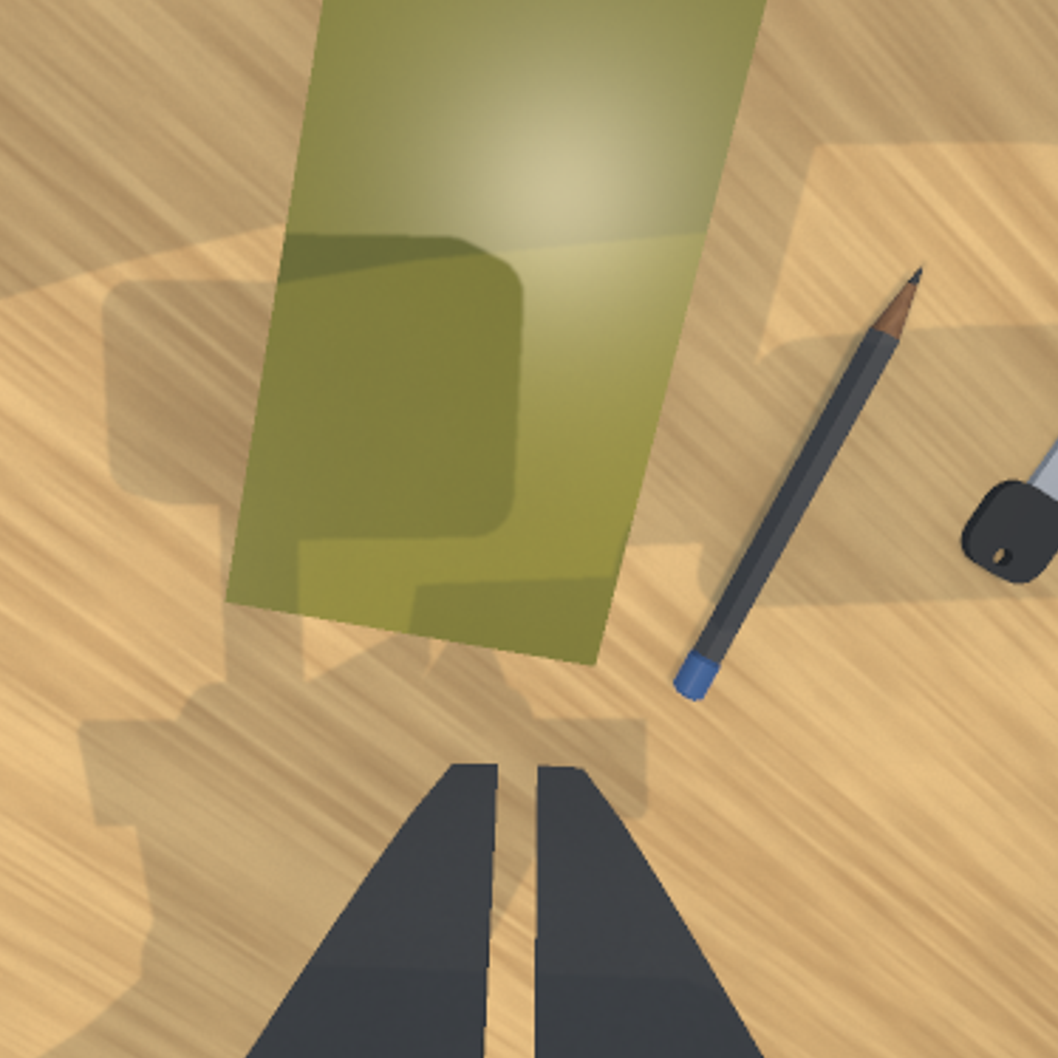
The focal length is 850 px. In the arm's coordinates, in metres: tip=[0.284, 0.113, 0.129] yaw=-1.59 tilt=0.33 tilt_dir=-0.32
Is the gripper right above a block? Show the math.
Block: pixel (482, 272)
Going straight down, the gripper lands at: (488, 599)
Error right in the image ≈ -0.004 m
Error up in the image ≈ 0.064 m
Image right, in the arm's axes = (cos(yaw), sin(yaw)) = (cos(-1.59), sin(-1.59)) = (-0.019, -1.000)
Image up, in the arm's axes = (-sin(yaw), cos(yaw)) = (1.000, -0.019)
Move = error right * image right + error up * image up = -0.004 * (-0.019, -1.000) + 0.064 * (1.000, -0.019) = (0.064, 0.003) m
Target = tip + move = (0.284, 0.113) + (0.064, 0.003) = (0.348, 0.116) m
Length of the move = sqrt(0.064^2 + 0.003^2) = 0.064 m
Lined up (within 0.02 m)? 0.064 >= 0.02, so no
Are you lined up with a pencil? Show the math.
Pencil: pixel (796, 496)
Going straight down, the gripper lands at: (488, 599)
Error right in the image ≈ 0.061 m
Error up in the image ≈ 0.024 m
Image right, in the arm's axes = (cos(yaw), sin(yaw)) = (cos(-1.59), sin(-1.59)) = (-0.019, -1.000)
Image up, in the arm's axes = (-sin(yaw), cos(yaw)) = (1.000, -0.019)
Move = error right * image right + error up * image up = 0.061 * (-0.019, -1.000) + 0.024 * (1.000, -0.019) = (0.023, -0.061) m
Target = tip + move = (0.284, 0.113) + (0.023, -0.061) = (0.307, 0.052) m
Length of the move = sqrt(0.023^2 + (-0.061)^2) = 0.065 m
Lined up (within 0.02 m)? 0.065 >= 0.02, so no
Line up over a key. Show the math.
Key: pixel (1036, 502)
Going straight down, the gripper lands at: (488, 599)
Error right in the image ≈ 0.114 m
Error up in the image ≈ 0.022 m
Image right, in the arm's axes = (cos(yaw), sin(yaw)) = (cos(-1.59), sin(-1.59)) = (-0.019, -1.000)
Image up, in the arm's axes = (-sin(yaw), cos(yaw)) = (1.000, -0.019)
Move = error right * image right + error up * image up = 0.114 * (-0.019, -1.000) + 0.022 * (1.000, -0.019) = (0.020, -0.114) m
Target = tip + move = (0.284, 0.113) + (0.020, -0.114) = (0.304, -0.001) m
Length of the move = sqrt(0.020^2 + (-0.114)^2) = 0.116 m
Lined up before moving (within 0.02 m)? 0.116 >= 0.02, so no
